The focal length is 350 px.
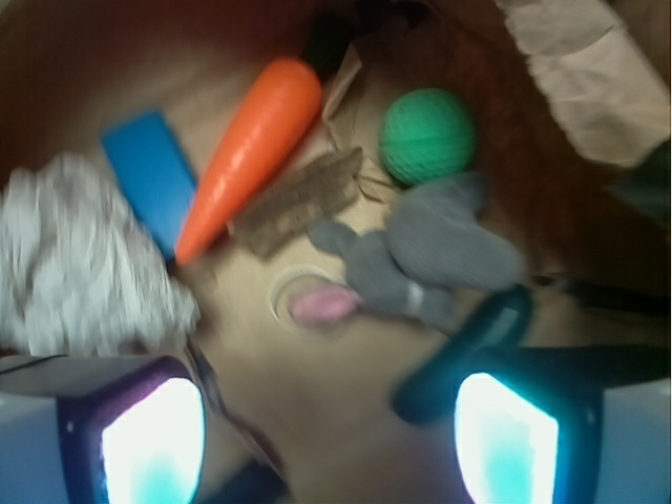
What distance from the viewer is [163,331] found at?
113 mm

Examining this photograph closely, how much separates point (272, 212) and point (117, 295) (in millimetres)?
68

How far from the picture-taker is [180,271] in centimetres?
15.2

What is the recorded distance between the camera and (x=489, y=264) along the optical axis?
0.102 m

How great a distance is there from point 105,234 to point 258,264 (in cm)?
6.3

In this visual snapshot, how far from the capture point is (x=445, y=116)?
0.131m

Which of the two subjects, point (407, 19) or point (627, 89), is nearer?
point (627, 89)

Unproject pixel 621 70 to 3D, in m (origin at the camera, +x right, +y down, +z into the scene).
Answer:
(0.067, -0.041, 0.068)

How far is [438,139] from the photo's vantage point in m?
0.130

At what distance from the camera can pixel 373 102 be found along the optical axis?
0.521ft

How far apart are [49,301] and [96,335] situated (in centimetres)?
1.7

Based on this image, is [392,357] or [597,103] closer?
[597,103]

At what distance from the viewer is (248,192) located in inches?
5.70

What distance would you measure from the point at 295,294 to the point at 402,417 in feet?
0.230

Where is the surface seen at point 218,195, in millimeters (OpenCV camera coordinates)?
(-41, -25, 141)

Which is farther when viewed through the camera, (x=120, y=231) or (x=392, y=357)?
(x=392, y=357)

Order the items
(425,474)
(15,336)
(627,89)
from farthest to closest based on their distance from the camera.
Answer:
(425,474)
(15,336)
(627,89)

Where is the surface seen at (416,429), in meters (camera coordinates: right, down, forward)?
(0.043, 0.076, 0.150)

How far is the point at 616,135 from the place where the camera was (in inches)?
2.72

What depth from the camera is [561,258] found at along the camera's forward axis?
14.6cm

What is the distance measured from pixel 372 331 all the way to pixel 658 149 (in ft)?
0.380

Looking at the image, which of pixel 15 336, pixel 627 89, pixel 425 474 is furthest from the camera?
pixel 425 474

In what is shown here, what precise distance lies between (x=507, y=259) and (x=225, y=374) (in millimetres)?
120
